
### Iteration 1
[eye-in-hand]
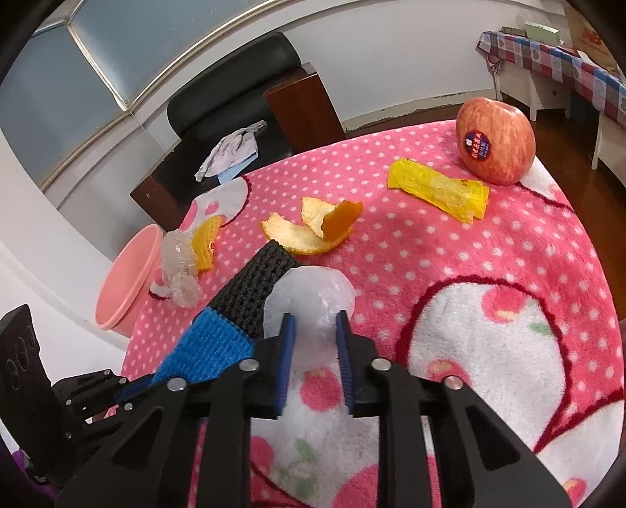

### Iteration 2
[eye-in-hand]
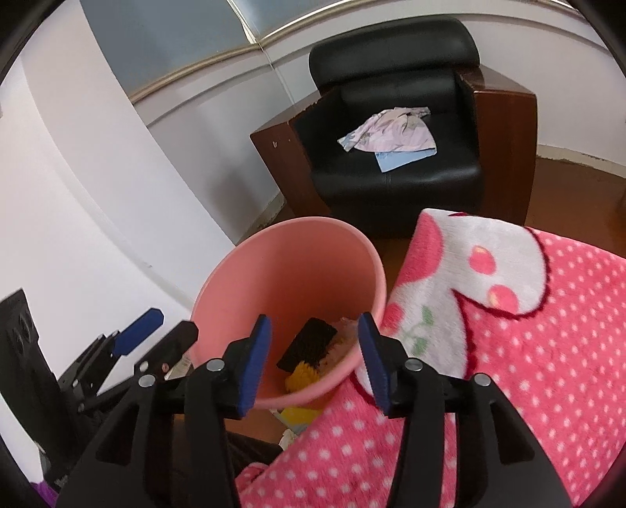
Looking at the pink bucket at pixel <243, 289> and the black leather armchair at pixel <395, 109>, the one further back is the black leather armchair.
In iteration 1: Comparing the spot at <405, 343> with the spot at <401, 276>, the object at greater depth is the spot at <401, 276>.
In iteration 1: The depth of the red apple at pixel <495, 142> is 5 in.
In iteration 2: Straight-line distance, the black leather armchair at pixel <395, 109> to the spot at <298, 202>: 21 in.
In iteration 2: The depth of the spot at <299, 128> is 28 in.
